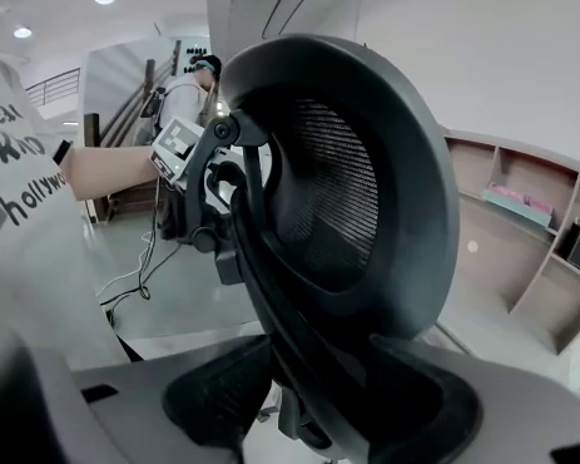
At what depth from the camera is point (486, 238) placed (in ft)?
1.80

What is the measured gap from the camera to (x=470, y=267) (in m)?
0.62

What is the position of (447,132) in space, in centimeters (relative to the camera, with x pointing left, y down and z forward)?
(-72.5, -49.0, 65.7)

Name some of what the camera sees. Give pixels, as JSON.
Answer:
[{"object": "wall shelf", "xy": [539, 228]}]

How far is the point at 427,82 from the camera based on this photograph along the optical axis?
2.272 ft

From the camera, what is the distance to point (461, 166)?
61.1 centimetres

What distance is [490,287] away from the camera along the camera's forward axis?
0.53 meters

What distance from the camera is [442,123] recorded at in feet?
2.21

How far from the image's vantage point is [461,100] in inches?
21.81

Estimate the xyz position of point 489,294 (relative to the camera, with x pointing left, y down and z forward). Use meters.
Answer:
(-0.855, 0.264, 0.529)

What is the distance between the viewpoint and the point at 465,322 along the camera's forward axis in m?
0.50
